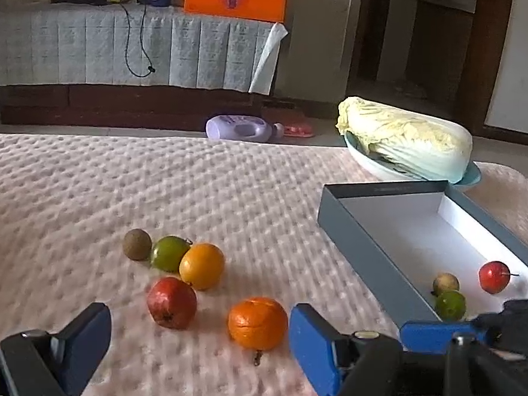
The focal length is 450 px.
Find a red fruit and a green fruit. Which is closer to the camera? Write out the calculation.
Red fruit: pixel (170, 301), depth ≈ 29.0 cm
Green fruit: pixel (170, 250), depth ≈ 34.8 cm
Comparison: 29.0 < 34.8
Closer: red fruit
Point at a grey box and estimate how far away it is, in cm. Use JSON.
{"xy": [366, 244], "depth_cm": 35.2}
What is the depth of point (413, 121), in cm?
53.7
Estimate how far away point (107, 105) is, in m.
1.808
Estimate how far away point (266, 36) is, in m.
1.688
